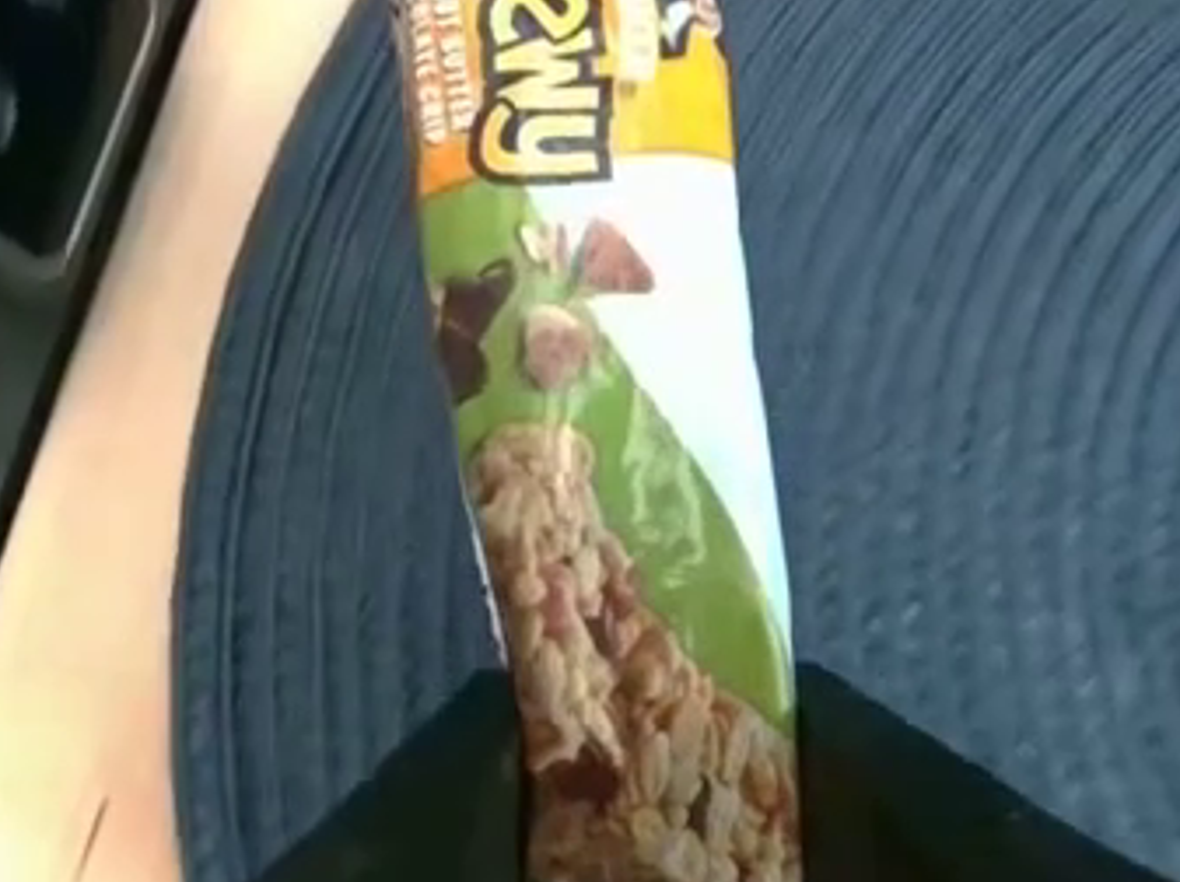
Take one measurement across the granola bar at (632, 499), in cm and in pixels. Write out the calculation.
True size ≈ 2.5 cm
Edge pixels: (472, 515), (775, 486)
Size in pixels = √((775 − 472)² + (515 − 486)²) = 304 px
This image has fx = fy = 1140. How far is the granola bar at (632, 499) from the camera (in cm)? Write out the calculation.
Distance = focal length × true size ÷ size in pixels = 1140 × 2.5 ÷ 304 = 9.4 cm
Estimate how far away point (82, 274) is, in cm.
14.6
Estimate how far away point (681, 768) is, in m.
0.089
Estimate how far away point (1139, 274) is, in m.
0.142
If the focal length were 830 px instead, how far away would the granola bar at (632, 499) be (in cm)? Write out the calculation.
Distance = focal length × true size ÷ size in pixels = 830 × 2.5 ÷ 304 = 6.8 cm
